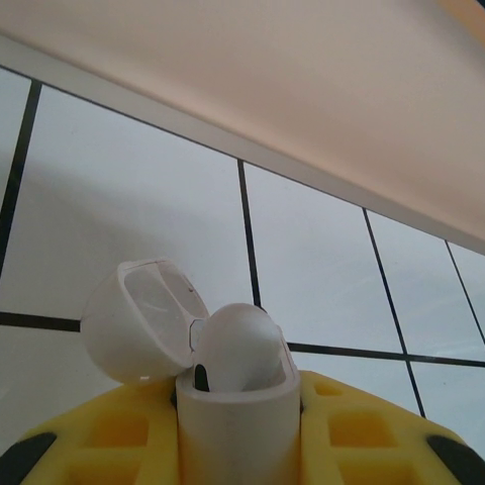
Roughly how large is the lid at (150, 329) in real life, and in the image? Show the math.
Actual span ≈ 2.1 cm
Edges: (103, 281), (188, 367)
Apparent span = √((188 − 103)² + (367 − 281)²) = 121 px
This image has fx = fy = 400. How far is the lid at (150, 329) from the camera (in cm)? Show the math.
Depth = focal length × actual span ÷ apparent span = 400 × 2.1 ÷ 121 = 6.9 cm
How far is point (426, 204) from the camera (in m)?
0.34
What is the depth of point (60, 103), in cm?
16.2
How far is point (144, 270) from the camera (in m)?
0.08
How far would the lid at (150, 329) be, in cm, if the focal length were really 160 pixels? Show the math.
Depth = focal length × actual span ÷ apparent span = 160 × 2.1 ÷ 121 = 2.8 cm
